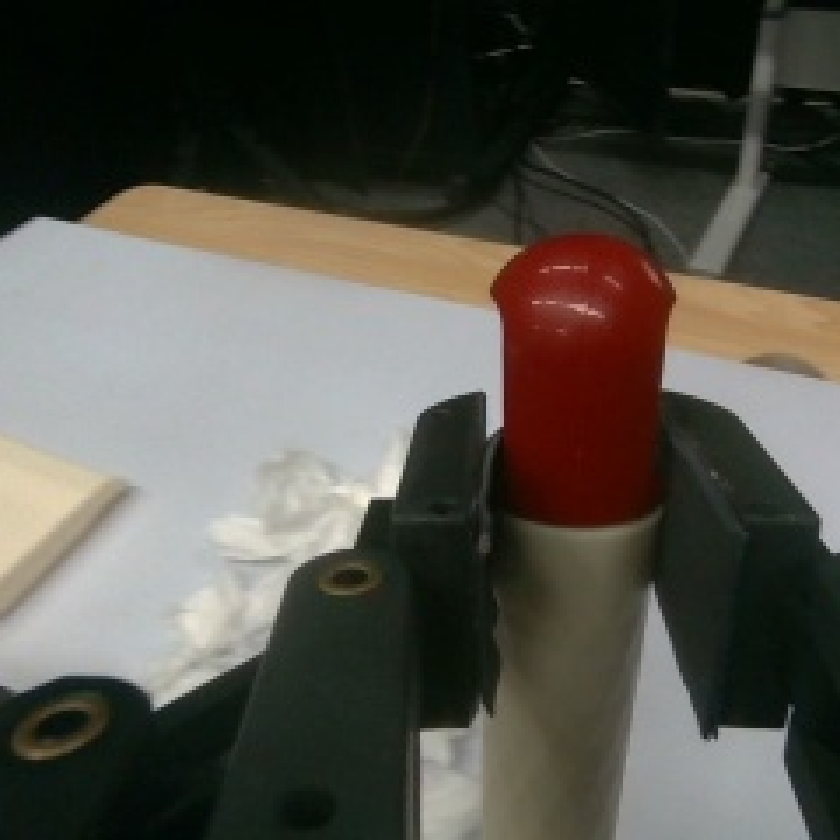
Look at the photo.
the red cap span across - 0.7 inches
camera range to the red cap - 3.2 inches
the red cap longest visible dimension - 1.3 inches
